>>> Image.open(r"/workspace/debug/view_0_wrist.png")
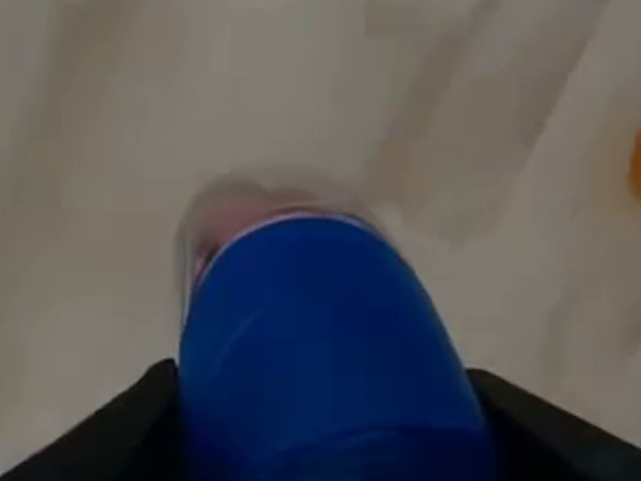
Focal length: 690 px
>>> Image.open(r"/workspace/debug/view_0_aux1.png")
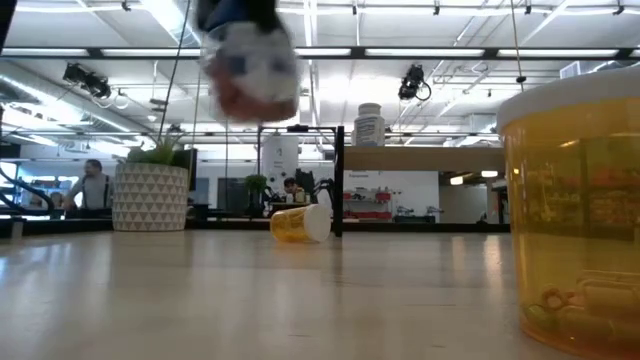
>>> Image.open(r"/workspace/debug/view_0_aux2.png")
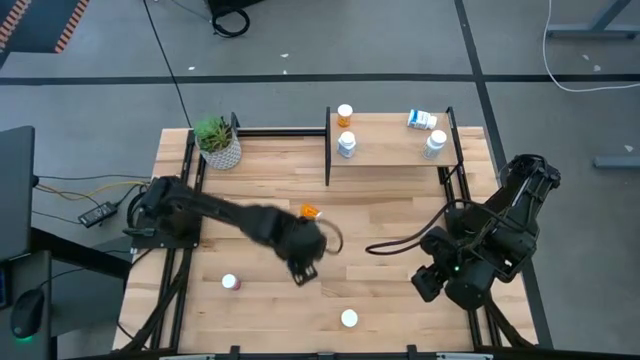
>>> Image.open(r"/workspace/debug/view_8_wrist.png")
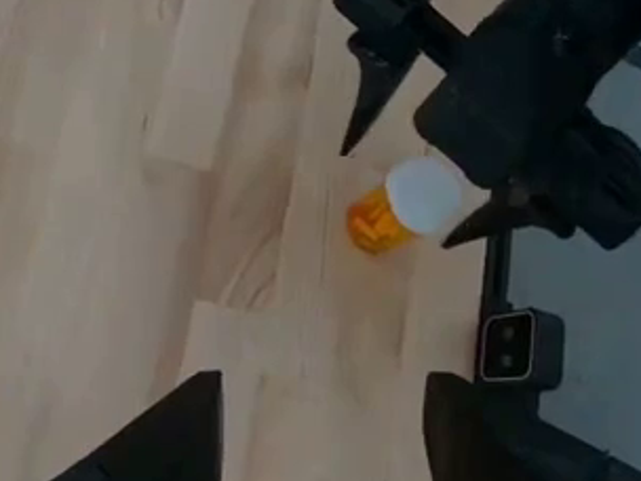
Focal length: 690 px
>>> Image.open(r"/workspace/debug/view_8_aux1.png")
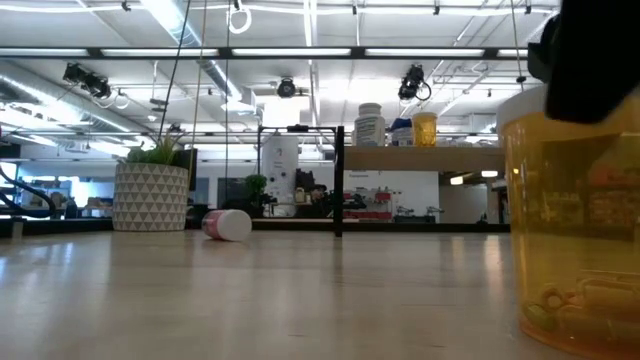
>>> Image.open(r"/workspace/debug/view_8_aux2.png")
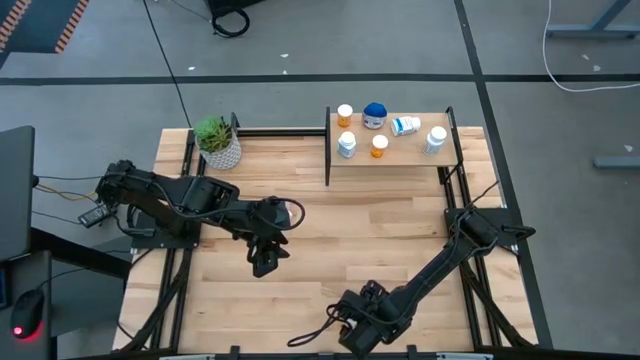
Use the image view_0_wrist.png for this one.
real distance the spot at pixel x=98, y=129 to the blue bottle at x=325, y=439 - 20.7 cm
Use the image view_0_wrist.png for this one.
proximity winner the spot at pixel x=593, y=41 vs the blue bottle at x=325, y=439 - the blue bottle at x=325, y=439
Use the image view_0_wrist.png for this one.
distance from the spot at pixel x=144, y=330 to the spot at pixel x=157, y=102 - 8.8 cm
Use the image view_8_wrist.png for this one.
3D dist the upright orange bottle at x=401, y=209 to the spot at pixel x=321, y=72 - 13.2 cm
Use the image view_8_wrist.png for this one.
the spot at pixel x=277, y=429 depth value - 39.7 cm
